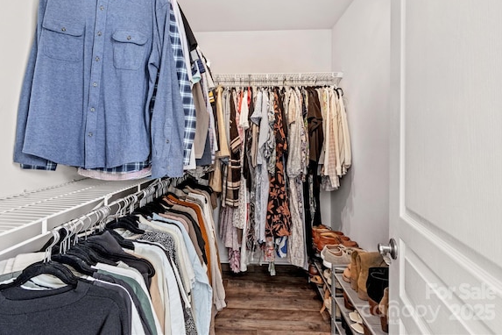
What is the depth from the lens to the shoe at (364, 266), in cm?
138.3
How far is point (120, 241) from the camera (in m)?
0.890
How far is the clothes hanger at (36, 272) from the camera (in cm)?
62.1
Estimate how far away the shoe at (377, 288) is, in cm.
124.9
